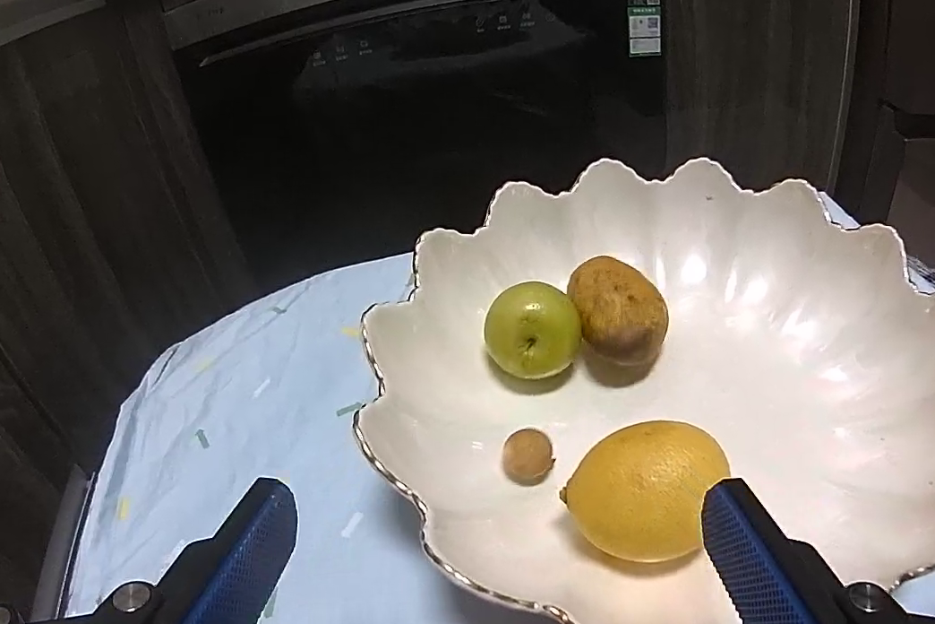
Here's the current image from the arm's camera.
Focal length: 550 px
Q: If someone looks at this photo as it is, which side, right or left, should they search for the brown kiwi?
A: right
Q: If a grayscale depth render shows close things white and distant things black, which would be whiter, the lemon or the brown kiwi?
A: the lemon
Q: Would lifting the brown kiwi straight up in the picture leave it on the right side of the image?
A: yes
